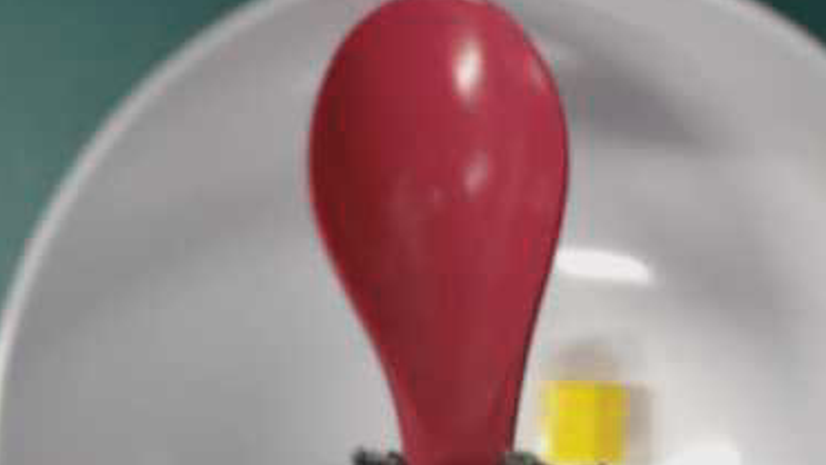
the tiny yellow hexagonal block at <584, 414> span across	1.4 cm.
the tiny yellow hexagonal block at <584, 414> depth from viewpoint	25.3 cm.
